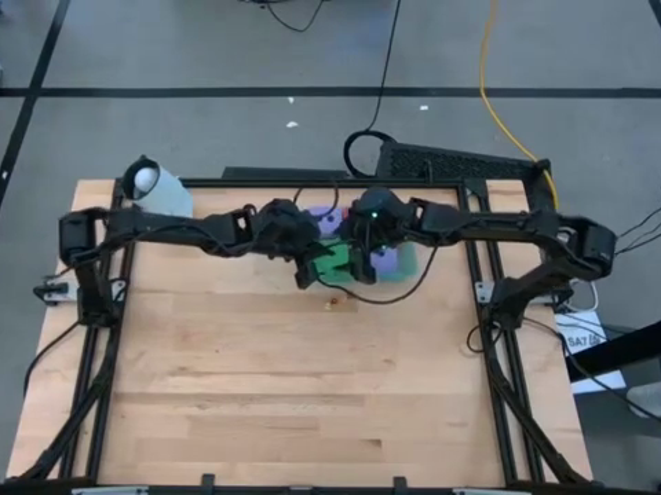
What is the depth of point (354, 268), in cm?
88.2
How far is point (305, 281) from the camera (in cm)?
86.5
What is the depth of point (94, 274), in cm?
79.9
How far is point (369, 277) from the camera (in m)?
0.889
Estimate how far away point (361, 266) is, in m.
0.881
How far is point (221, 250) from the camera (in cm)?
80.4
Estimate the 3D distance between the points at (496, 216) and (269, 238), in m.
0.395
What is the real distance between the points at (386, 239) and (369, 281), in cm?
9.1
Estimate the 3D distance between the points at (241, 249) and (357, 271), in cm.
23.7
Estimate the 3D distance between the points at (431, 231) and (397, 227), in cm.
8.3
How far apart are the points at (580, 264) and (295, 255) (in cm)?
49.1
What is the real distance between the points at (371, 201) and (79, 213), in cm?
50.6
